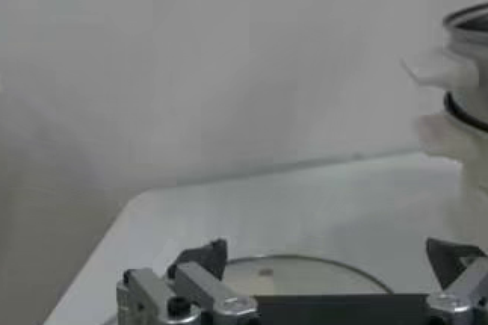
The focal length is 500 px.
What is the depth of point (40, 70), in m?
0.69
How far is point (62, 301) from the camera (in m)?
0.49
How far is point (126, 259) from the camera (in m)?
0.55
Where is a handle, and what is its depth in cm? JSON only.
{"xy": [437, 68], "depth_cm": 37.0}
